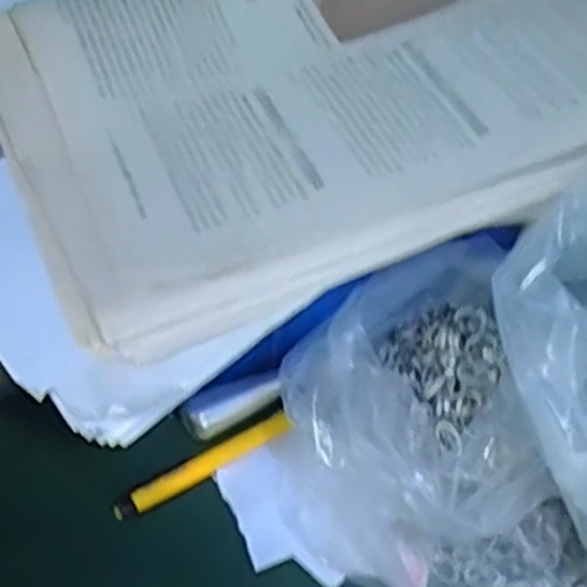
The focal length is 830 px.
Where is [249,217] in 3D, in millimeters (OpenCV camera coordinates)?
(-17, -29, 331)

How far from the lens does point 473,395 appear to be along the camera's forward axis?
1.206 ft

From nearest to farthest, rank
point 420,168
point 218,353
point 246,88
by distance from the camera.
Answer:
point 218,353, point 420,168, point 246,88

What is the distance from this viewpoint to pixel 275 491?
369 millimetres

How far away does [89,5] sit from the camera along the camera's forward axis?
15.49 inches

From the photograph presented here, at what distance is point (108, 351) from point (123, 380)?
14mm

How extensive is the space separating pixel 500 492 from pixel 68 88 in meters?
0.249

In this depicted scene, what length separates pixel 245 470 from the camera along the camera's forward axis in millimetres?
375

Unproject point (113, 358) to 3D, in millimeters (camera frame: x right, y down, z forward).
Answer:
(-65, 24, 302)

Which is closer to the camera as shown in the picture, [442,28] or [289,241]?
[289,241]

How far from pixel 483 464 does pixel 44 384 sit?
180 millimetres

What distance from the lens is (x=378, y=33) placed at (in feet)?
1.313

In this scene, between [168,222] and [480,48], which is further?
[480,48]

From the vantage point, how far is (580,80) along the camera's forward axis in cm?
36.6

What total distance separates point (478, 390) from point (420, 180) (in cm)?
9.8

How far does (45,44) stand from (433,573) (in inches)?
11.28

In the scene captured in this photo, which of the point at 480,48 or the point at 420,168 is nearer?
the point at 420,168

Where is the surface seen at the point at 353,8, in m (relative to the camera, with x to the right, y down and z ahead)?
(0.029, -0.136, 0.412)

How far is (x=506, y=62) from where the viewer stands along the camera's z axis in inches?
14.81

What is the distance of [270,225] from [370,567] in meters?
0.152

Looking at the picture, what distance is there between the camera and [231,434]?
383 millimetres

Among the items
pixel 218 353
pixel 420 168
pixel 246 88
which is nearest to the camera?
pixel 218 353

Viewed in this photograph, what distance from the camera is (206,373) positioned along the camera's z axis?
0.999 ft
